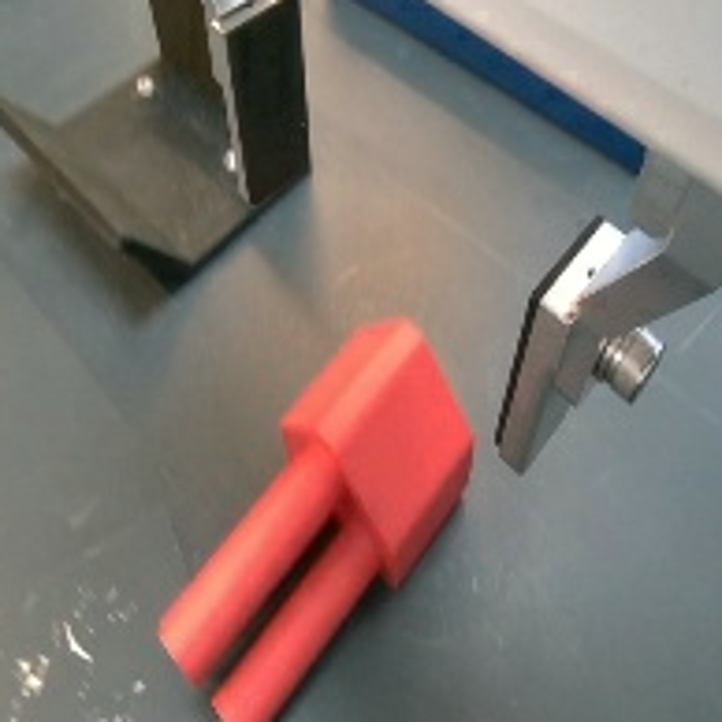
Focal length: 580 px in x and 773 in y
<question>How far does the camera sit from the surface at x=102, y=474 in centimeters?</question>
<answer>22.0 centimeters.</answer>
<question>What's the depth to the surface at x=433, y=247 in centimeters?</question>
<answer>27.7 centimeters.</answer>
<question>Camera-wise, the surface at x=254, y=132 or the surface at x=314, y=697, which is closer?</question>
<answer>The surface at x=254, y=132.</answer>
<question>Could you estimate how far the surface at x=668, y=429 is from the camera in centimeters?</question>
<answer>22.7 centimeters.</answer>
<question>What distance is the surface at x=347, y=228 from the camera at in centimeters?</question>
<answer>28.3 centimeters.</answer>
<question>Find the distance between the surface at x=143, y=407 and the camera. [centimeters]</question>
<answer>23.5 centimeters.</answer>
